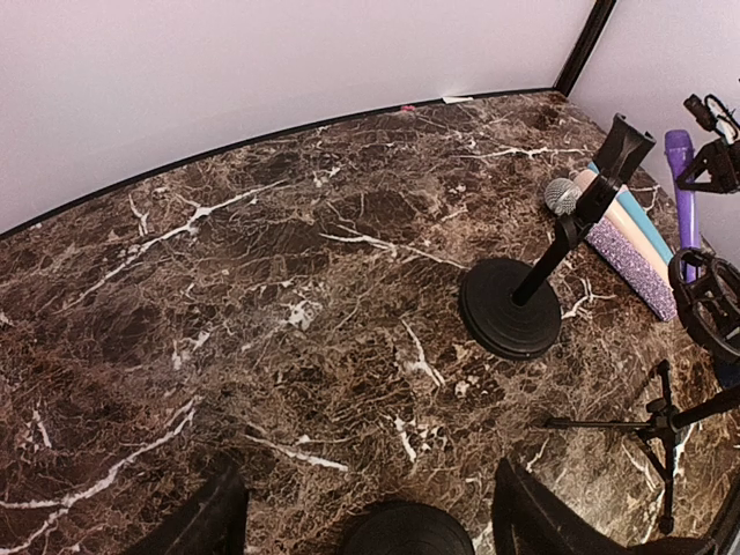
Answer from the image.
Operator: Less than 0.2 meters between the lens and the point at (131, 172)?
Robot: No.
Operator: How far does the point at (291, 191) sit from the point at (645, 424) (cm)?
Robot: 44.8
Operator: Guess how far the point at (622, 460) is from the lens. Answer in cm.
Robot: 31.1
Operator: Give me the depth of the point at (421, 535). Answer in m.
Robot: 0.249
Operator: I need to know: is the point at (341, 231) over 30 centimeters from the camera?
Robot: Yes.
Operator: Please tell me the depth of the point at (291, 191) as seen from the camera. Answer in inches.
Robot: 17.1
